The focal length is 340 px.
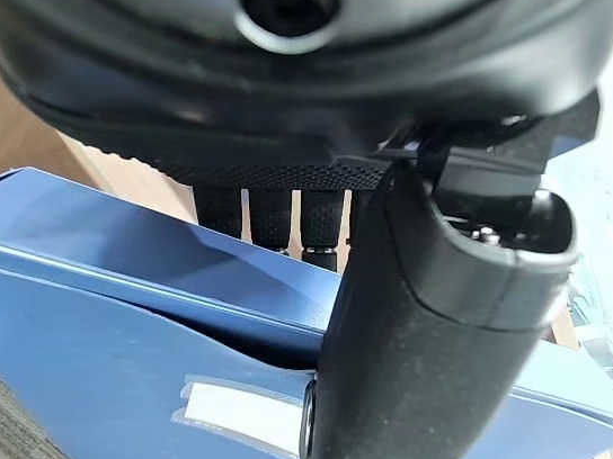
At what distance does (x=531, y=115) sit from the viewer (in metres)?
0.054

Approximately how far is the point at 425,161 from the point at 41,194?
0.385ft

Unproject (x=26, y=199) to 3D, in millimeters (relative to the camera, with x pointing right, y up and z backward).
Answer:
(-88, 9, -107)

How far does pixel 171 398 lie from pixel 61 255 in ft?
0.193

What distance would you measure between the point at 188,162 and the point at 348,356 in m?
0.053

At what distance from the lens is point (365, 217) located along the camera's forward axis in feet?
0.228

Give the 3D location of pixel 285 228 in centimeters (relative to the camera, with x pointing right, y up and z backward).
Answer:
(-0.9, 0.0, -14.8)

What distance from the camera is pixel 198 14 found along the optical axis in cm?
4.7

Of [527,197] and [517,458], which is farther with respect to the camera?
[517,458]

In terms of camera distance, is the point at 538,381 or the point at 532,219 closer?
the point at 532,219

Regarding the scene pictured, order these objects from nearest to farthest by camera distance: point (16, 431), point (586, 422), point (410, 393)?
1. point (410, 393)
2. point (586, 422)
3. point (16, 431)

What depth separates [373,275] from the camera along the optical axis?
65 millimetres

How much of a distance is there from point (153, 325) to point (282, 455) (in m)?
0.057

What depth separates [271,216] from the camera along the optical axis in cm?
14.3

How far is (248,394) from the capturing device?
0.104 metres

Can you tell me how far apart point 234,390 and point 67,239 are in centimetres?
6.9

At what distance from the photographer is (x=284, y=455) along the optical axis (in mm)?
102

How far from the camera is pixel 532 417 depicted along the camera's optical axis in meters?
0.121

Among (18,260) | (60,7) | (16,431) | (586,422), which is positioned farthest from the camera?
(16,431)

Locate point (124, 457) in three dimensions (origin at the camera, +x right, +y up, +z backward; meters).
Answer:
(-0.081, -0.101, -0.144)

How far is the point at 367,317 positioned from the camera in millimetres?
67

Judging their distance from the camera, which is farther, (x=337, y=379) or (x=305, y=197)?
(x=305, y=197)

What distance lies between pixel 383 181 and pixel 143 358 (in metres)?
0.091
